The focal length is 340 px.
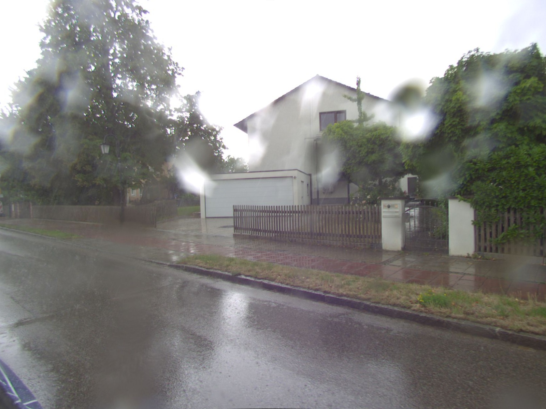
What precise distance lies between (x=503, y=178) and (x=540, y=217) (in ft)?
3.26

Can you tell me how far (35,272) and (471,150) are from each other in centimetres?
1006

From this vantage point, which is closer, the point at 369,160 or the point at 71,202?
the point at 369,160

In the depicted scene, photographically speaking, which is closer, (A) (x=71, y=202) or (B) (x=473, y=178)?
(B) (x=473, y=178)

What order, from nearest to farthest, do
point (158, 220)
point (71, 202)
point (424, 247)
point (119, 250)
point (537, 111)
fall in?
1. point (537, 111)
2. point (424, 247)
3. point (119, 250)
4. point (158, 220)
5. point (71, 202)

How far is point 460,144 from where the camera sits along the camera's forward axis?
302 inches

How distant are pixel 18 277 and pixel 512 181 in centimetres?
1045

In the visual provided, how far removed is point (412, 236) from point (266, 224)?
470cm

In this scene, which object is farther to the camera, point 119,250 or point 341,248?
point 119,250

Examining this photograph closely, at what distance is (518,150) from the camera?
686 centimetres

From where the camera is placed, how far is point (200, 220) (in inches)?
812

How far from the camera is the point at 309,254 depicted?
10.0m

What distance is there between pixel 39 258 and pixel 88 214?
11702mm

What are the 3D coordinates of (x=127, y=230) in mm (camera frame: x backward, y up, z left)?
(-16800, -1236, 7203)

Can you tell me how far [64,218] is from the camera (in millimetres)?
23365

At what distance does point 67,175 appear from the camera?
2294 centimetres

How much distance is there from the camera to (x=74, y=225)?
852 inches

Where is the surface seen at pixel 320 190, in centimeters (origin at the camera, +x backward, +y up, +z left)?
(-2500, 98, -350)

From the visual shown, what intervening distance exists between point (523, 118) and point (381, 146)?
5.48m

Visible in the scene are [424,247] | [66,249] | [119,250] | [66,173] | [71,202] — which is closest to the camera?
[424,247]

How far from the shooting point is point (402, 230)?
27.5ft

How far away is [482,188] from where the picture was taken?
733 cm

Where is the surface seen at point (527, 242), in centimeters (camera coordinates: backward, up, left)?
(-689, -75, -513)
